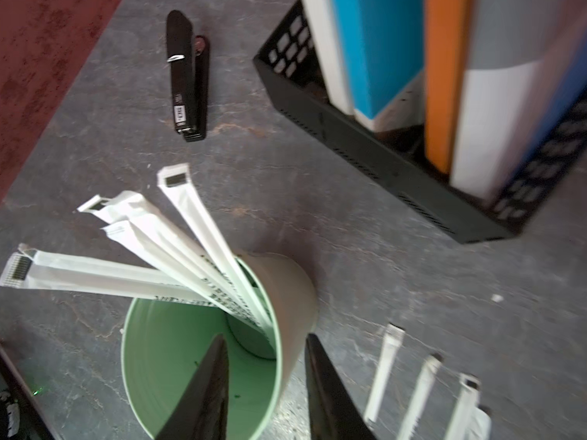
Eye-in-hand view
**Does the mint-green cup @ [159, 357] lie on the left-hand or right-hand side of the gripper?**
left

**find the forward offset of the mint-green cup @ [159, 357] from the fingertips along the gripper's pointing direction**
approx. 5.7 centimetres

